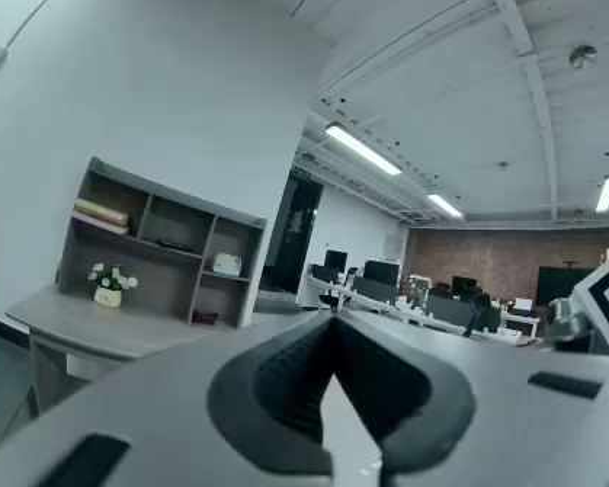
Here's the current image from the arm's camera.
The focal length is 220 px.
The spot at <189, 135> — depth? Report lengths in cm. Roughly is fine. Approximately 97 centimeters.
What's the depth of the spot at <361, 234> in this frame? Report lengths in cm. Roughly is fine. Approximately 490 centimeters.
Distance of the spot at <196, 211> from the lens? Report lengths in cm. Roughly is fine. Approximately 105 centimeters.
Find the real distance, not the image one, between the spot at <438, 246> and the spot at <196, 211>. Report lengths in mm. Approximately 5278 millimeters.
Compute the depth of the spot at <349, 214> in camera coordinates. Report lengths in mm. Approximately 4736 millimeters.
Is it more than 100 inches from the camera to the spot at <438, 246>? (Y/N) Y.
